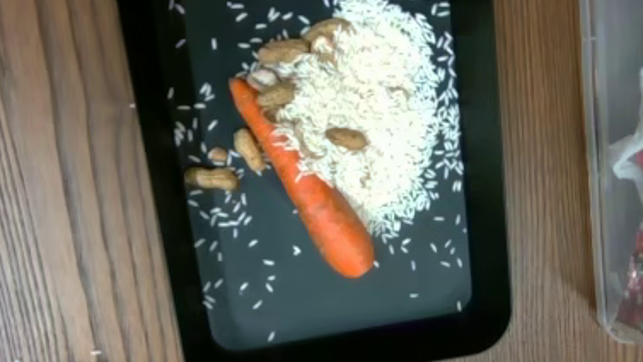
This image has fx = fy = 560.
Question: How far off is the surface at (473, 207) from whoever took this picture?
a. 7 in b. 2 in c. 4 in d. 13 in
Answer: d

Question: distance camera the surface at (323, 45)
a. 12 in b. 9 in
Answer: a

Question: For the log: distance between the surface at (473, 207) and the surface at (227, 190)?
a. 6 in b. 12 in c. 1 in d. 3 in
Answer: a

